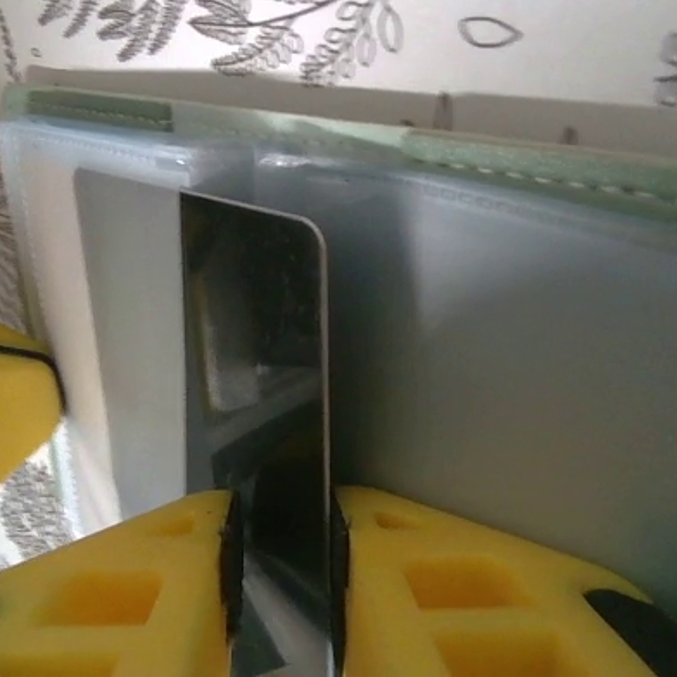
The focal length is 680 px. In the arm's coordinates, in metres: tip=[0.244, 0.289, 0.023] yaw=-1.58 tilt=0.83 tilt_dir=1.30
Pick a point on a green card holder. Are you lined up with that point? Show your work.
Green card holder: pixel (550, 175)
Going straight down, the gripper lands at: (286, 519)
Error right in the picture ≈ 0.030 m
Error up in the picture ≈ 0.049 m
Picture right, in the arm's axes = (cos(yaw), sin(yaw)) = (cos(-1.58), sin(-1.58)) = (-0.009, -1.000)
Picture up, in the arm's axes = (-sin(yaw), cos(yaw)) = (1.000, -0.009)
Move = error right × picture right + error up × picture up = 0.030 × (-0.009, -1.000) + 0.049 × (1.000, -0.009) = (0.049, -0.030) m
Goal = tip + move = (0.244, 0.289) + (0.049, -0.030) = (0.293, 0.259) m
Length of the move = √(0.049² + (-0.030)²) = 0.057 m
Lined up (within 0.02 m)? 0.057 ≥ 0.02, so no
